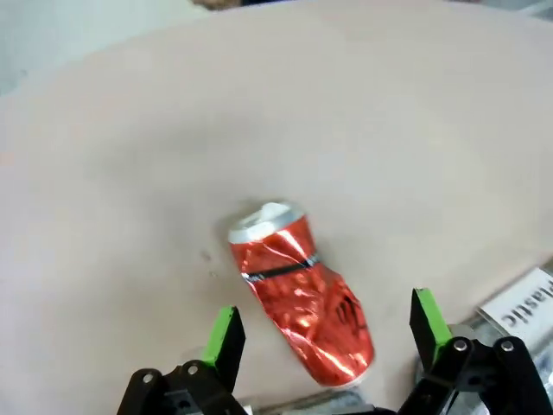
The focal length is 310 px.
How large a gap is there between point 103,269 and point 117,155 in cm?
8.1

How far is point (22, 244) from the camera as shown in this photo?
0.588 ft

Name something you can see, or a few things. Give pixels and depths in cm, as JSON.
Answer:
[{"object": "red can", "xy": [301, 303], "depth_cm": 18.1}]

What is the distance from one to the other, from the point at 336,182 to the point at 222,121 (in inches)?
3.61

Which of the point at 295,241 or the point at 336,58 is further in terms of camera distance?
the point at 336,58

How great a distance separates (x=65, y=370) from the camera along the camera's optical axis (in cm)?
19.9

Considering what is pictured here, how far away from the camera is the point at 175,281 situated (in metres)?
0.209

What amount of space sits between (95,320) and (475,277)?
339mm

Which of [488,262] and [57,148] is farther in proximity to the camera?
[488,262]

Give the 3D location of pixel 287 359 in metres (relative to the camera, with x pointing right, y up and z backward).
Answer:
(0.004, -0.109, -0.235)

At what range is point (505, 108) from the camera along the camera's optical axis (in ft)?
0.818

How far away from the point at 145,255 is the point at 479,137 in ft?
0.991

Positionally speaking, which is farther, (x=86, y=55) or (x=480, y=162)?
(x=480, y=162)

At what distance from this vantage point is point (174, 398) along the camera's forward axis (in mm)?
89

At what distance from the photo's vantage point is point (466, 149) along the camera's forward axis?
0.798ft

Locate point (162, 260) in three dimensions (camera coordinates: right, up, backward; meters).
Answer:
(-0.083, -0.026, -0.205)

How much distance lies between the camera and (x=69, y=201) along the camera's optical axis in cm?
18.5

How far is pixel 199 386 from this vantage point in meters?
0.088
